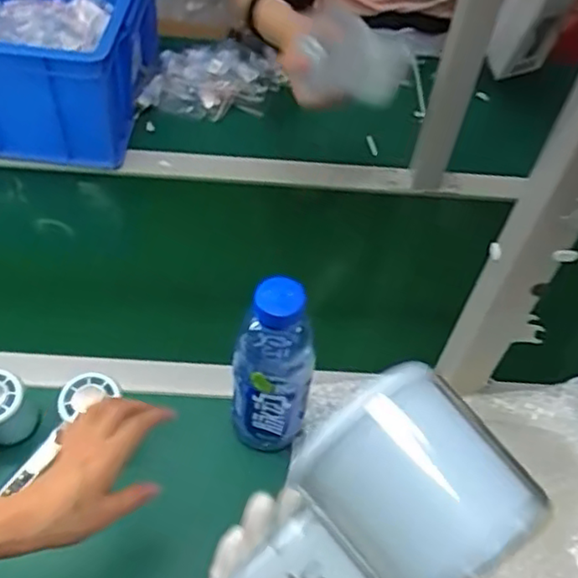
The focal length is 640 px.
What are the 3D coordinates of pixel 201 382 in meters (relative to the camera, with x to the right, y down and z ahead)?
(-0.094, 0.101, 0.680)

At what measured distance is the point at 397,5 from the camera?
3.558ft

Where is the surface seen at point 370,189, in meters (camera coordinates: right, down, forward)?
(0.110, -0.131, 0.898)

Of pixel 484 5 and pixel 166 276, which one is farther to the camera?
pixel 166 276

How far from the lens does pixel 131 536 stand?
59.0cm

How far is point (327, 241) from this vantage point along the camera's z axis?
911mm

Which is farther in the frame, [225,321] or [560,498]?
[225,321]

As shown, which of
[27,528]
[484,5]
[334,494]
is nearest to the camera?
[334,494]

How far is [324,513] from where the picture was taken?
0.195 m

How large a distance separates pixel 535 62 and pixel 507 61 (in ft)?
0.172

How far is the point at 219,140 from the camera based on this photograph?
3.113ft

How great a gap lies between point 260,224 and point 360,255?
0.479 feet

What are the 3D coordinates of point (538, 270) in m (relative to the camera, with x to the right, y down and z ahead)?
(0.199, -0.013, 0.525)

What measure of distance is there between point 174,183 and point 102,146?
4.06 inches

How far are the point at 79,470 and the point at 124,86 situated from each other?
58.9 centimetres

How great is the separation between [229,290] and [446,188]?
0.331 meters

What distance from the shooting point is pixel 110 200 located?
0.875 metres

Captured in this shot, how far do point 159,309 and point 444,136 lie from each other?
41.8 centimetres

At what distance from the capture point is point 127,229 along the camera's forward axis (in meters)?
0.868

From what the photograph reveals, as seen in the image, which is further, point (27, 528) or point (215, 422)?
point (215, 422)

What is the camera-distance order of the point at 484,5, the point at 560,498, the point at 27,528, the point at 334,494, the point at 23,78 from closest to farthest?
the point at 334,494
the point at 27,528
the point at 560,498
the point at 484,5
the point at 23,78

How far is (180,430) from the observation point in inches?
25.65

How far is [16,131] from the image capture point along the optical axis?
82.9 cm
